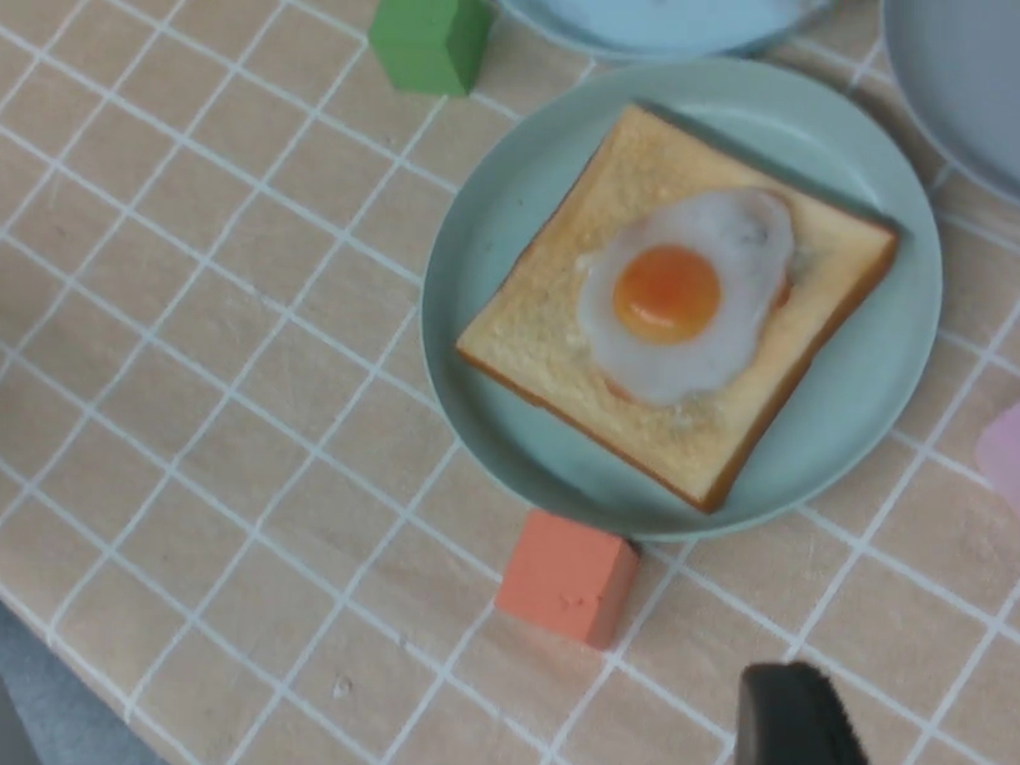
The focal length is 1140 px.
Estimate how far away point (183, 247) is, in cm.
49.9
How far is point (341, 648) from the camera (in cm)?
42.6
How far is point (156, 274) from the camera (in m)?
0.50
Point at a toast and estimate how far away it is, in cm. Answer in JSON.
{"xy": [683, 442], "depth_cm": 39.6}
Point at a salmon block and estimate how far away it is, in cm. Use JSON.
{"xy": [571, 565], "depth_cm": 37.8}
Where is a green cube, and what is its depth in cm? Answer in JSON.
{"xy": [431, 52], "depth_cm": 45.6}
